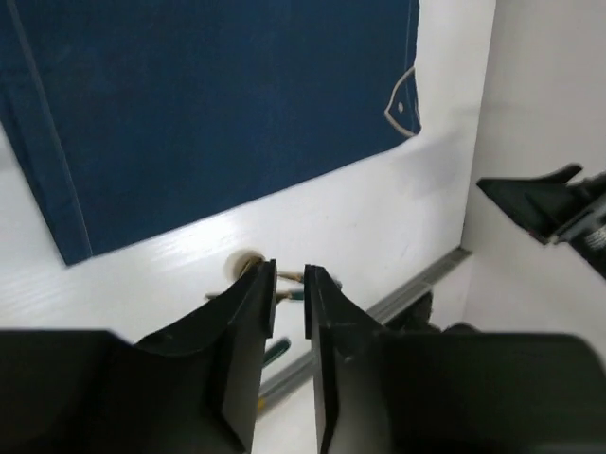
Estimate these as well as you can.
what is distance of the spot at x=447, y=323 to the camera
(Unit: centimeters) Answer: The depth is 89.2 cm.
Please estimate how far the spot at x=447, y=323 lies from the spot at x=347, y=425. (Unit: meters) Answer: roughly 0.919 m
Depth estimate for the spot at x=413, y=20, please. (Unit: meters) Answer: It's roughly 0.476 m from the lens.
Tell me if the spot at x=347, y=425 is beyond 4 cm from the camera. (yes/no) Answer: Yes.
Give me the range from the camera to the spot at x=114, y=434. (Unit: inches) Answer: It's 1.7 in away.
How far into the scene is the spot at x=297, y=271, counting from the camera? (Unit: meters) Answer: Looks like 0.468 m.
